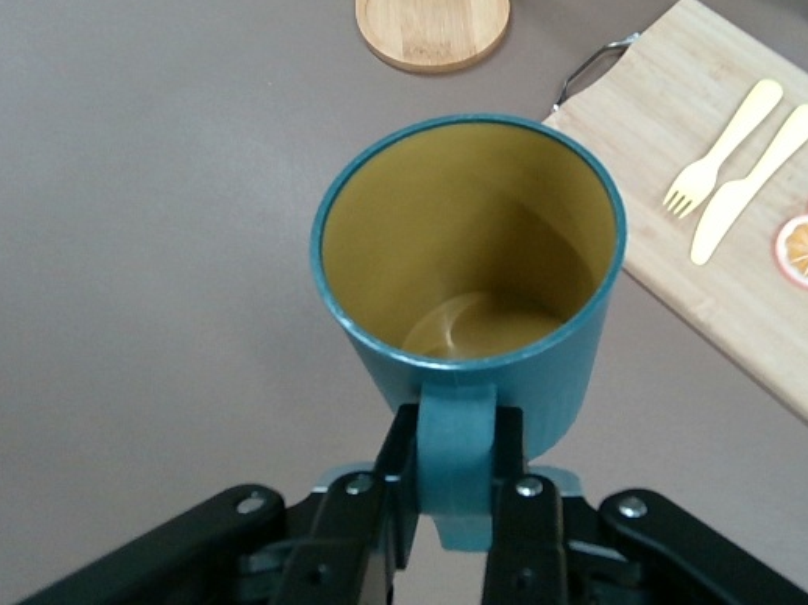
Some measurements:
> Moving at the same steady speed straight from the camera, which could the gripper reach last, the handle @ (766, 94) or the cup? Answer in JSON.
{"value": "the handle"}
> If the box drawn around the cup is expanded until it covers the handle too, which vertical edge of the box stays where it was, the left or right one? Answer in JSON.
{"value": "left"}
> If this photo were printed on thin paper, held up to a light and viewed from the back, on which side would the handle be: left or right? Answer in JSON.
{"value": "left"}
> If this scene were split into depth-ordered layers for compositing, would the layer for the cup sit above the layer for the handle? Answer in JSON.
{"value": "yes"}
